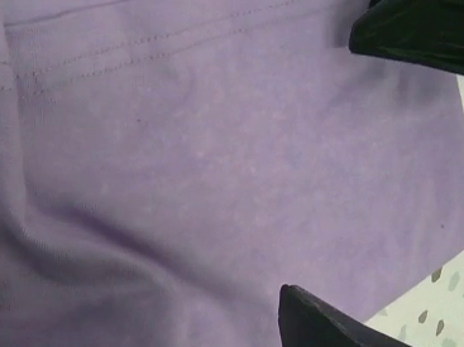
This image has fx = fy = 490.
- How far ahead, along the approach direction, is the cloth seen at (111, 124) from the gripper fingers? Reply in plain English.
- Measured along the approach axis, the fingertips are short of the cloth by 5.2 centimeters.
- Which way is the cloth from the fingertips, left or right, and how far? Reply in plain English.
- The off-center distance of the cloth from the gripper centerline is 0.8 centimeters to the left.
